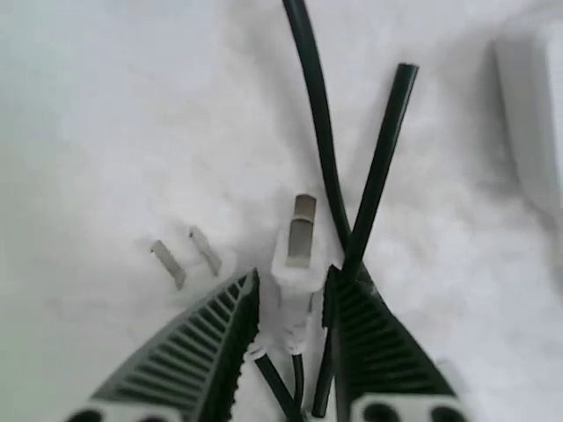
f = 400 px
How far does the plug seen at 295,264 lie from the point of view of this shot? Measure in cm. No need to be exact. 11 centimeters
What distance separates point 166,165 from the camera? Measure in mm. 119 millimeters
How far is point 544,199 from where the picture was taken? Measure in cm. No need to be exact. 11 centimeters
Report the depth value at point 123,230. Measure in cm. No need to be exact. 13 centimeters
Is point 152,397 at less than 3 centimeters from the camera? No
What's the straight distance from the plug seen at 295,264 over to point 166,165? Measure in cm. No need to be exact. 5 centimeters
